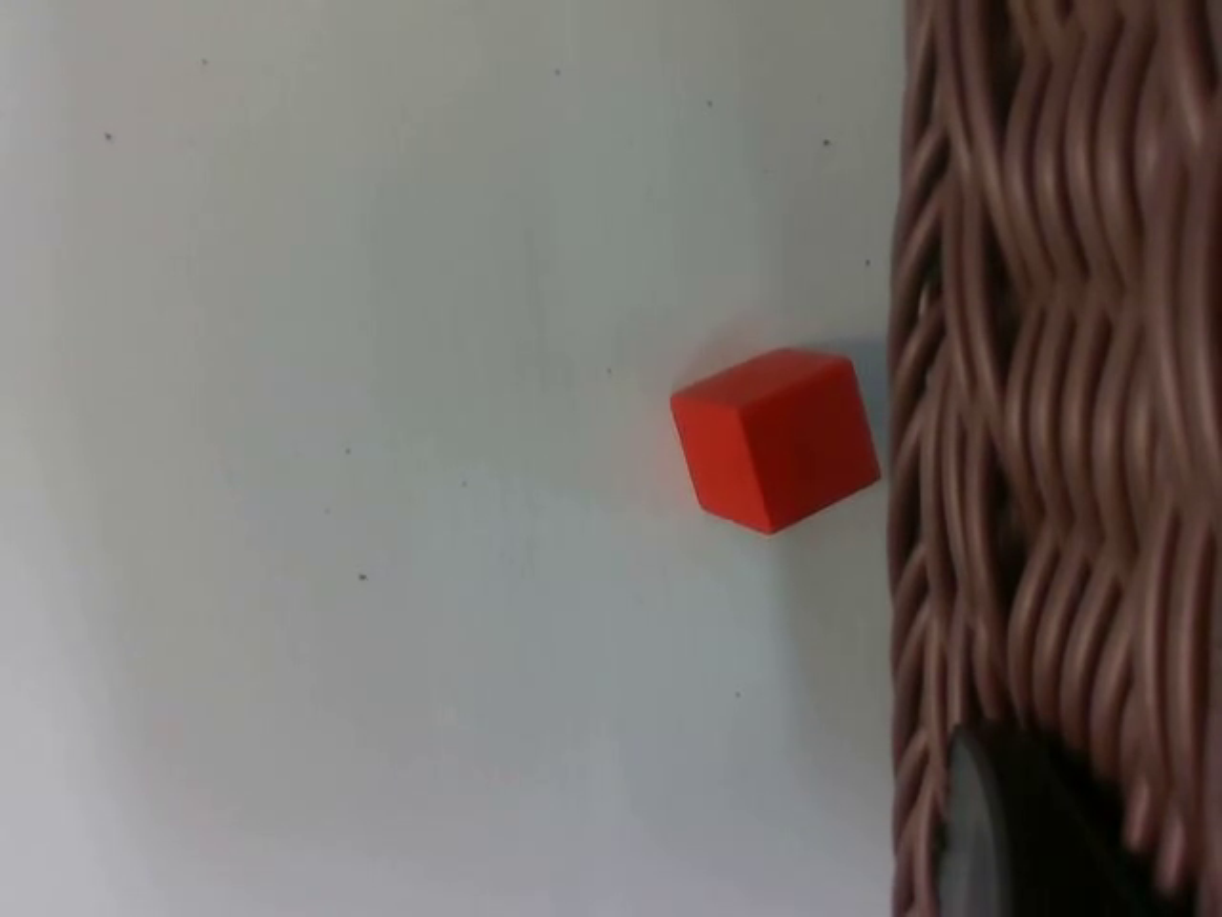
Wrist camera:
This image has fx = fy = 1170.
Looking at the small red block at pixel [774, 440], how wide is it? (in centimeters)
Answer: 4.0cm
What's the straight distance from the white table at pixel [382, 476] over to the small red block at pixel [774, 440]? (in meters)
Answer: 0.078m
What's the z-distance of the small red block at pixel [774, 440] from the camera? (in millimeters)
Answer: 235mm
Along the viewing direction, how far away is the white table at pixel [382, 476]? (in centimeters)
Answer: 23.2cm
